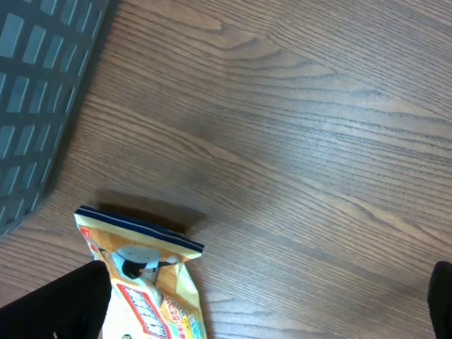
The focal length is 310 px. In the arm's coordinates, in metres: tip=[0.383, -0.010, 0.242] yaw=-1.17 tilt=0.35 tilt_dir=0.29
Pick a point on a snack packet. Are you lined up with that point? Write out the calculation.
Snack packet: pixel (154, 311)
Where the gripper would land: (253, 175)
Offset right in the picture ≈ -0.101 m
Offset up in the picture ≈ -0.133 m
Picture right, in the arm's axes = (cos(yaw), sin(yaw)) = (cos(-1.17), sin(-1.17)) = (0.390, -0.921)
Picture up, in the arm's axes = (-sin(yaw), cos(yaw)) = (0.921, 0.390)
Move = offset right · picture right + offset up · picture up = -0.101 · (0.390, -0.921) + (-0.133) · (0.921, 0.390) = (-0.162, 0.041) m
Target = tip + move = (0.383, -0.010) + (-0.162, 0.041) = (0.221, 0.031) m
Distance to move = √((-0.162)² + 0.041²) = 0.167 m
Lined up (within 0.02 m)? 0.167 ≥ 0.02, so no
